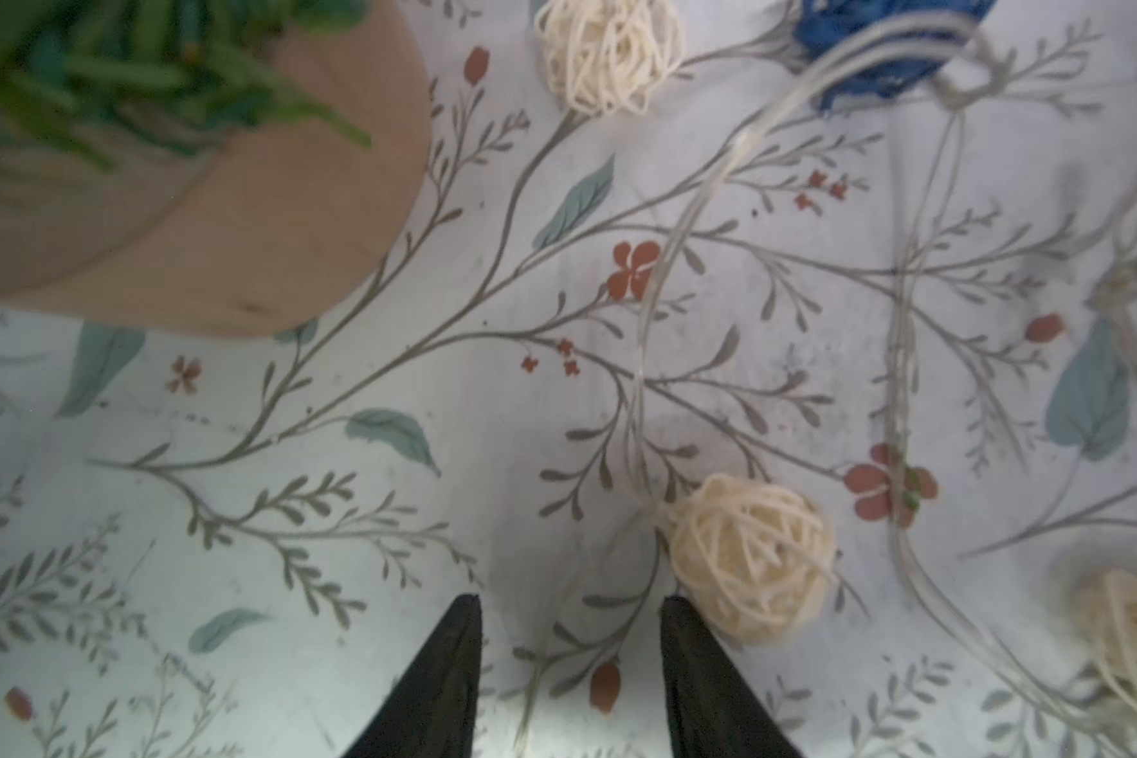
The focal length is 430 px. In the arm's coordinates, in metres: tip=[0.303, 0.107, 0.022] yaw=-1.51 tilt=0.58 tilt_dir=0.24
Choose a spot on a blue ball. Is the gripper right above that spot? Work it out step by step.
Blue ball: pixel (895, 71)
Going straight down, the gripper lands at: (579, 603)
Gap right in the image ≈ 0.075 m
Gap up in the image ≈ 0.118 m
Image right, in the arm's axes = (cos(yaw), sin(yaw)) = (cos(-1.51), sin(-1.51)) = (0.061, -0.998)
Image up, in the arm's axes = (-sin(yaw), cos(yaw)) = (0.998, 0.061)
Move = gap right * image right + gap up * image up = 0.075 * (0.061, -0.998) + 0.118 * (0.998, 0.061) = (0.122, -0.068) m
Target = tip + move = (0.303, 0.107) + (0.122, -0.068) = (0.425, 0.039) m
Length of the move = sqrt(0.122^2 + (-0.068)^2) = 0.140 m
Lined up (within 0.02 m)? 0.140 >= 0.02, so no
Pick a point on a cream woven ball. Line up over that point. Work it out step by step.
Cream woven ball: pixel (751, 554)
Going straight down, the gripper lands at: (579, 603)
Gap right in the image ≈ 0.035 m
Gap up in the image ≈ 0.019 m
Image right, in the arm's axes = (cos(yaw), sin(yaw)) = (cos(-1.51), sin(-1.51)) = (0.061, -0.998)
Image up, in the arm's axes = (-sin(yaw), cos(yaw)) = (0.998, 0.061)
Move = gap right * image right + gap up * image up = 0.035 * (0.061, -0.998) + 0.019 * (0.998, 0.061) = (0.021, -0.034) m
Target = tip + move = (0.303, 0.107) + (0.021, -0.034) = (0.324, 0.073) m
Length of the move = sqrt(0.021^2 + (-0.034)^2) = 0.040 m
Already lined up (within 0.02 m)? 0.040 >= 0.02, so no
